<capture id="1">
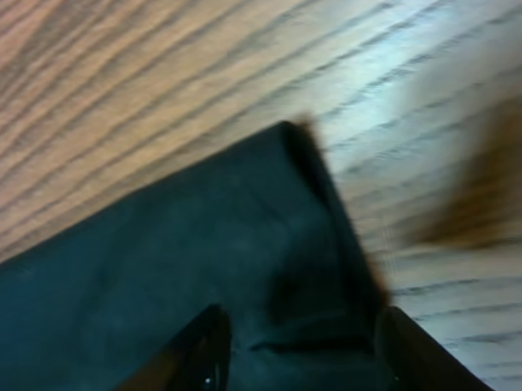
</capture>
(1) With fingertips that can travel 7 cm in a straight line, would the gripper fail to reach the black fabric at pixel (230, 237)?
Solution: No.
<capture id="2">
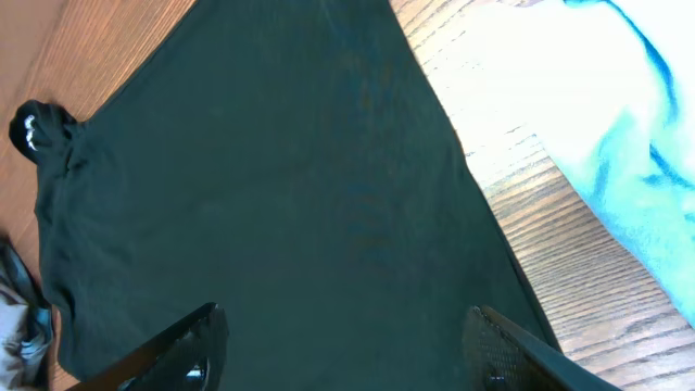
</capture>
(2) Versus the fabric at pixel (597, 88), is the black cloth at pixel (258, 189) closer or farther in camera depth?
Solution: farther
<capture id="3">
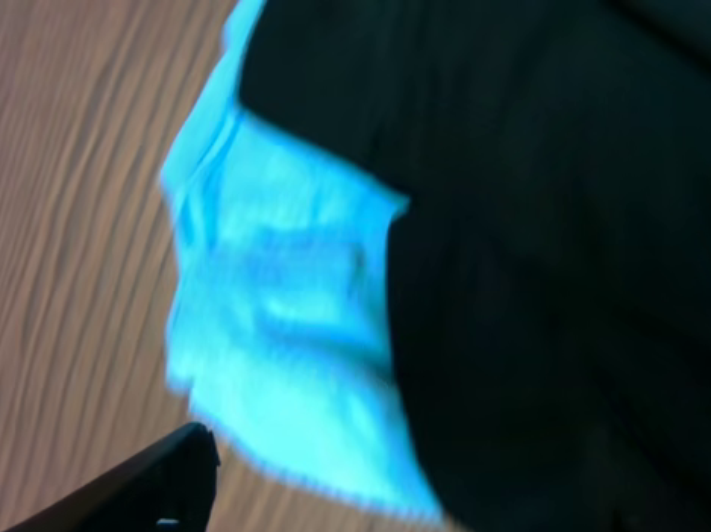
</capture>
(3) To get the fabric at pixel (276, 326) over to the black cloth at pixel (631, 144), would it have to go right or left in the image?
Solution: right
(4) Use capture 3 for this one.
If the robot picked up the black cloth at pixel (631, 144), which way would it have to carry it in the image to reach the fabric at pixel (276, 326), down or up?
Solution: down
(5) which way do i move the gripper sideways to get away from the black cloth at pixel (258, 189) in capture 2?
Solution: right
